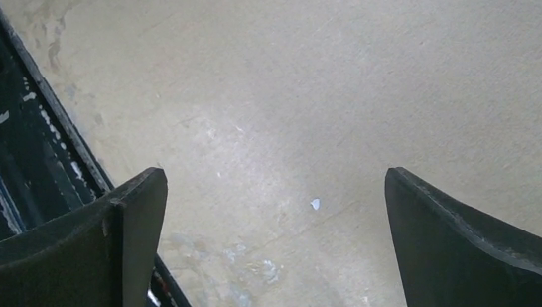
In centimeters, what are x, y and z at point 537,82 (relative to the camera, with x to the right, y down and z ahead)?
(12.6, -3.3, 19.7)

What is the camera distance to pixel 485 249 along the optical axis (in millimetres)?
79

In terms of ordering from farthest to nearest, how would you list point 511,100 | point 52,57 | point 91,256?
1. point 52,57
2. point 511,100
3. point 91,256

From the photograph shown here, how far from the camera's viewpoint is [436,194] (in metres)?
0.114

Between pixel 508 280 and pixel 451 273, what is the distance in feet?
0.080

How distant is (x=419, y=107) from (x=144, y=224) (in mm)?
151

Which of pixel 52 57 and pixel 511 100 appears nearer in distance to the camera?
pixel 511 100

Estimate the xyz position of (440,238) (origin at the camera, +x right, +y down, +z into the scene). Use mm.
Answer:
(39, 20, 100)

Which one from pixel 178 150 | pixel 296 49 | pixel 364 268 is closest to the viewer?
pixel 364 268

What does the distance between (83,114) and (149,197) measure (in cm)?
20.2

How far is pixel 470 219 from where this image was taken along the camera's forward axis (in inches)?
3.75

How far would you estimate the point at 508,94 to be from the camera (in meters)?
0.202

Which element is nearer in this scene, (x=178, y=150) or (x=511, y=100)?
(x=511, y=100)

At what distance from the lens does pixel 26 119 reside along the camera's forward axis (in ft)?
1.051

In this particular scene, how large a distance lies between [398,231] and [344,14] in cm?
14.4

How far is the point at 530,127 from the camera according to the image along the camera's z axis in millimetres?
197

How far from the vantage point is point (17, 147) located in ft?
1.050

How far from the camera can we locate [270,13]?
10.02 inches

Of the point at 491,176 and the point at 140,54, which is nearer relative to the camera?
the point at 491,176

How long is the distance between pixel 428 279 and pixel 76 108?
0.273 metres

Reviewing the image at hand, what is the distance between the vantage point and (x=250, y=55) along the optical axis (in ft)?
0.844

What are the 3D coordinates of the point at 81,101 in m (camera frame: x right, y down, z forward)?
(-0.134, -0.037, 0.306)

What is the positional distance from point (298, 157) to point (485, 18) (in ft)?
0.391
